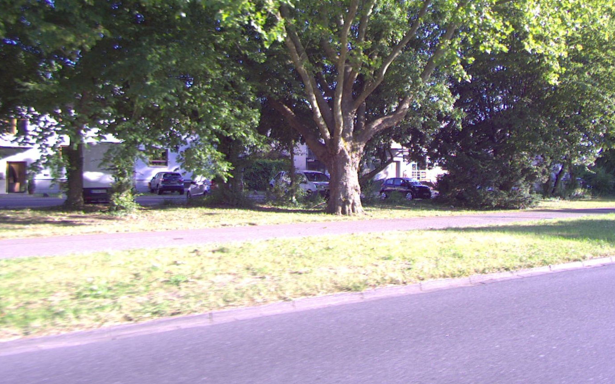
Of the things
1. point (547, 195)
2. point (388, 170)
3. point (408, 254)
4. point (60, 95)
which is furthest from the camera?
point (388, 170)

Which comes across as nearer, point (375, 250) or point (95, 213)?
point (375, 250)

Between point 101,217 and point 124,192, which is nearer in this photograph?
point 101,217

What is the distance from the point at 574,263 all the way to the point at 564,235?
2.08 meters

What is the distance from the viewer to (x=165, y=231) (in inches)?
399

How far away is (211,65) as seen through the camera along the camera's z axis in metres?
12.3

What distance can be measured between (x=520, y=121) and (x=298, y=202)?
15.2 m

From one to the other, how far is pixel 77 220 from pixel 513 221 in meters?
12.2

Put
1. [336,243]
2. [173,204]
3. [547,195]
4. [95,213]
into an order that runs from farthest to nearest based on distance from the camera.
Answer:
[547,195] → [173,204] → [95,213] → [336,243]

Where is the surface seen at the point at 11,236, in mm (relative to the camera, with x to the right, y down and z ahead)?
(-5972, 860, 9212)

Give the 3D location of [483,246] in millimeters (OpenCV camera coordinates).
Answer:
(3322, 994, 8257)

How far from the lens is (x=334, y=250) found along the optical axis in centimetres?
764

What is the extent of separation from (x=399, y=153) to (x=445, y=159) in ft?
90.1

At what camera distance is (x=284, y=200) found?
1953cm

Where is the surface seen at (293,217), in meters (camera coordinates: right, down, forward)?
(-0.42, 0.72, 13.38)

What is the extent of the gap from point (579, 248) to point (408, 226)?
12.3ft

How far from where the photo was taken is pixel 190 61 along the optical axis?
10.6 metres

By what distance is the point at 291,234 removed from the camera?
9301 millimetres

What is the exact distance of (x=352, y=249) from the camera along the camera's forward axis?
7605 mm

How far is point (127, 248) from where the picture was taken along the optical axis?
7.60 metres

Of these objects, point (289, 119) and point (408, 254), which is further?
point (289, 119)

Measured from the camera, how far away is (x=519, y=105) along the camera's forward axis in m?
22.0

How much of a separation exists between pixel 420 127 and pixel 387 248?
15.1m
